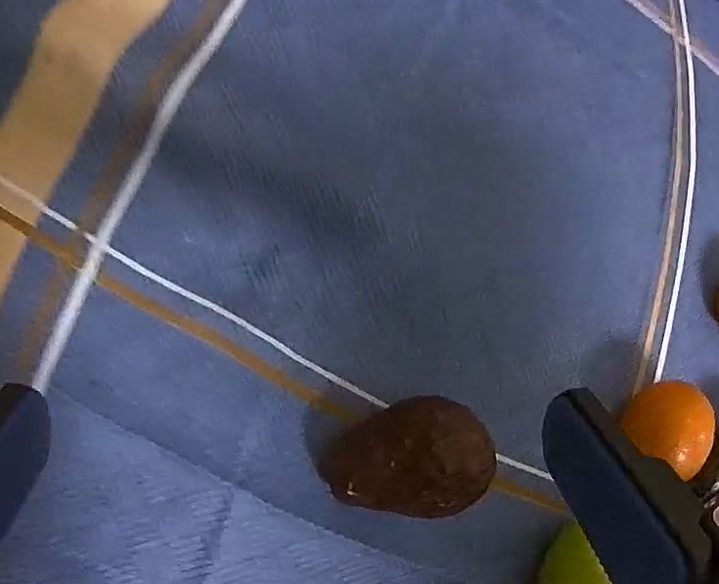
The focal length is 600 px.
Estimate how far the spot at pixel <160, 521> lies from the spot at pixel <577, 167> in the physical scene. Measure in cm.

18.5

Pick the nearer of the spot at pixel <577, 167> and the spot at pixel <160, 521>.

spot at pixel <160, 521>

Give the range difference of the spot at pixel <456, 59> relative to the spot at pixel <158, 284>. Measure in cm.

4.7

The spot at pixel <686, 164> — depth? Measure in cm.

23.9

